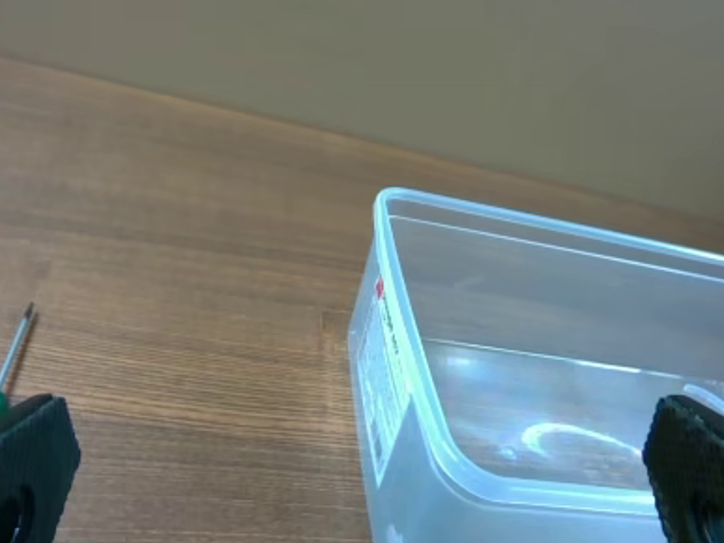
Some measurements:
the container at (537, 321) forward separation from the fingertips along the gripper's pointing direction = 9.8 inches
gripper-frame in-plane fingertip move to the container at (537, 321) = Right 4.3 inches / down 6.5 inches
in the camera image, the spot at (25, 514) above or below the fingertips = Below
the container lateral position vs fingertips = Right 4.3 inches
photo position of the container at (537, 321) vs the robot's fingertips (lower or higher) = Higher
